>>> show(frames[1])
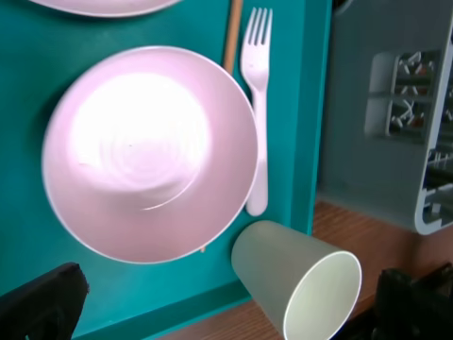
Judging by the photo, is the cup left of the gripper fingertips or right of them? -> right
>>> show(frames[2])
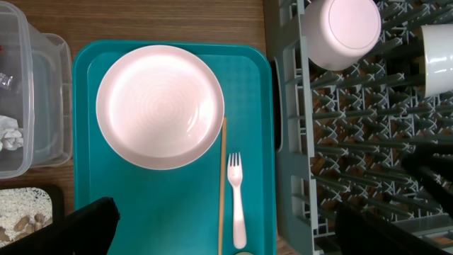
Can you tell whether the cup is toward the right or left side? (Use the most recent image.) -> right
